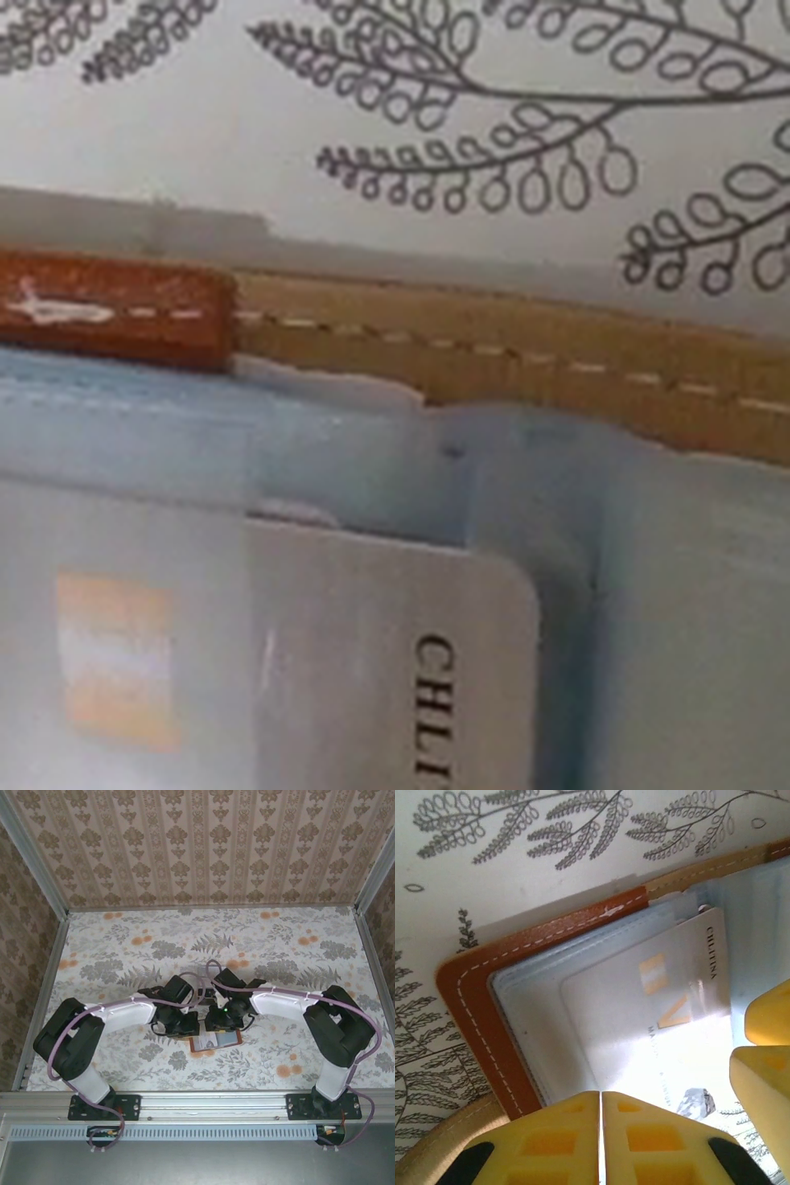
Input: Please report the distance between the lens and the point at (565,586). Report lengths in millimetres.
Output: about 91 mm
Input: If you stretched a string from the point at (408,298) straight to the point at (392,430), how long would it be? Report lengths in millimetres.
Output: about 7 mm
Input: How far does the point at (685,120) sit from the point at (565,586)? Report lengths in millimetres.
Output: about 25 mm
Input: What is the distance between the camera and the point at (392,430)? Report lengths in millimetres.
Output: about 92 mm
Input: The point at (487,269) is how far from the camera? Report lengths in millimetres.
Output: about 93 mm
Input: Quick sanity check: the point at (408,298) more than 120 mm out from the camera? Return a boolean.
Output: false
